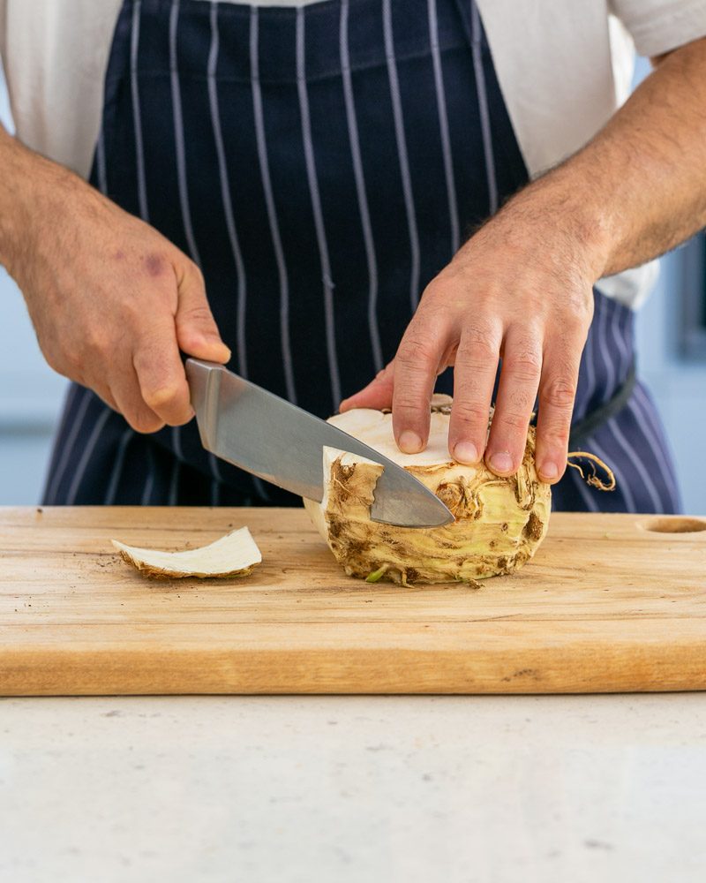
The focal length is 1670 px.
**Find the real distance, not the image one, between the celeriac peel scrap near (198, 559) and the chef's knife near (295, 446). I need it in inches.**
3.3 inches

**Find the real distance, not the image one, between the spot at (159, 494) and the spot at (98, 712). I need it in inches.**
15.3 inches

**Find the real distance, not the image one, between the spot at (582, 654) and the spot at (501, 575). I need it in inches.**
5.3 inches

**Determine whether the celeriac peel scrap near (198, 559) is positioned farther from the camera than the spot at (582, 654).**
Yes

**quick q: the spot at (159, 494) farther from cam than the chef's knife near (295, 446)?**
Yes

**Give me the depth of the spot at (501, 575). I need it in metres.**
0.929 metres

